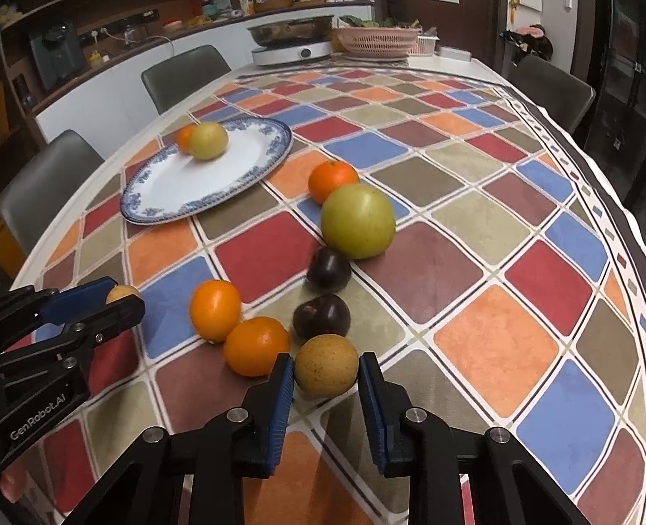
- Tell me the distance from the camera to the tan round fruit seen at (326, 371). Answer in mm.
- Roughly 102 mm.
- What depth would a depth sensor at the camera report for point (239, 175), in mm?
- Roughly 272 mm.
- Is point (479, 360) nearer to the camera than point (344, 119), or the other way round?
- Point (479, 360).
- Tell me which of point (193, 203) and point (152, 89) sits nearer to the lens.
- Point (193, 203).
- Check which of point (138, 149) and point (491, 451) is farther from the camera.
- Point (138, 149).
